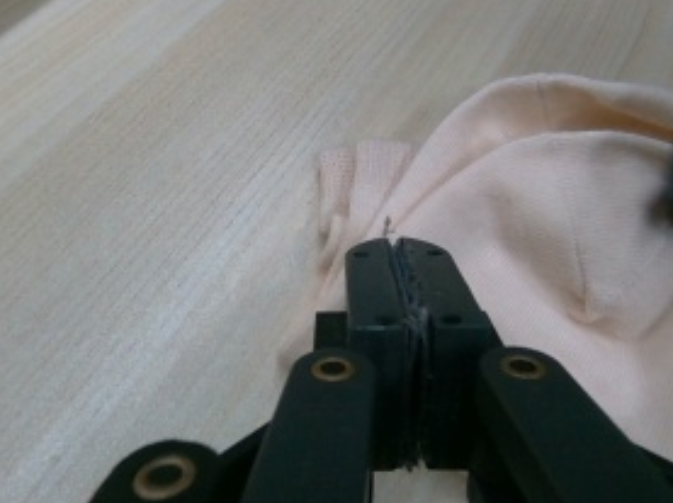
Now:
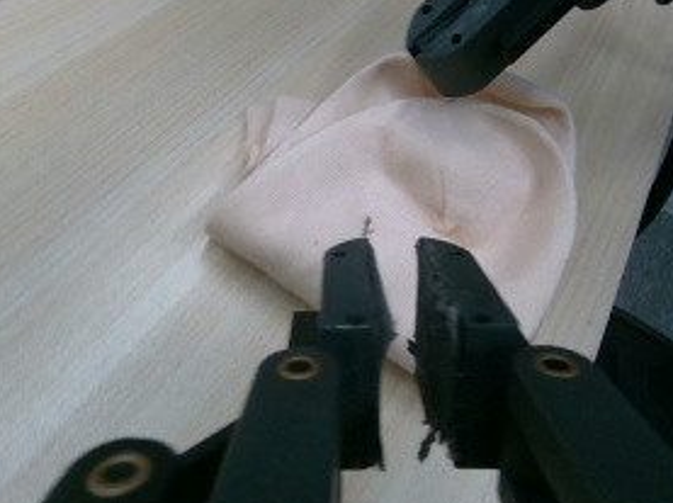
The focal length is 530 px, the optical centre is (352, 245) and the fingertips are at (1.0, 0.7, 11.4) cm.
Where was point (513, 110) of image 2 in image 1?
[655, 138]
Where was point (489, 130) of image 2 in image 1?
[635, 174]
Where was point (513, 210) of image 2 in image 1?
out of view
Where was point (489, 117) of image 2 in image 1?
[632, 154]
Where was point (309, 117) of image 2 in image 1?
[403, 176]
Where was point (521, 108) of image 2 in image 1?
[662, 132]
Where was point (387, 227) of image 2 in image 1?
[510, 319]
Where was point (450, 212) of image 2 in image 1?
[594, 299]
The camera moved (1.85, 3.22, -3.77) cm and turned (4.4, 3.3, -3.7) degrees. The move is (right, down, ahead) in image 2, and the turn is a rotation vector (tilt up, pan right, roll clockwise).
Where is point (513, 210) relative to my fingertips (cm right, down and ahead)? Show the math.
Same point in image 1: out of view, so can't triangulate
Depth by eye ≈ 15.8 cm
Right of the camera = (x - centre x) × depth / focal length = (513 - 352) × 15.8 / 530 = 4.8 cm
Down from the camera = (y - centre y) × depth / focal length = (210 - 245) × 15.8 / 530 = -1.0 cm
Offset = (right, down, depth) - fingertips = (4.8, -1.0, 15.8) - (1.0, 0.7, 11.4) = (3.8, -1.7, 4.4) cm
Between the fingers? no
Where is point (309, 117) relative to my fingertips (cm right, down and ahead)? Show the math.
Same point in image 1: (403, 176)
Lens distortion: small
Without the rotation = (403, 176) rotated by (-4.4, -3.3, 3.7) degrees = (375, 220)
Shift in y = 220 - 117 = 103 px
Pixels from centre = 220 - 245 = -25 px
Depth = (focal length × move down - pixels from centre × move ahead) / shift = (530 × 3.22 - (-25) × (-3.77)) / 103 = (1706.6 - 94.25) / 103 = 1612.35 / 103 = 15.7 cm
Right of the camera = (x - centre x) × depth / focal length = (309 - 352) × 15.7 / 530 = -1.3 cm
Down from the camera = (y - centre y) × depth / focal length = (117 - 245) × 15.7 / 530 = -3.8 cm
Offset = (right, down, depth) - fingertips = (-1.3, -3.8, 15.7) - (1.0, 0.7, 11.4) = (-2.3, -4.5, 4.3) cm
Between the fingers? no
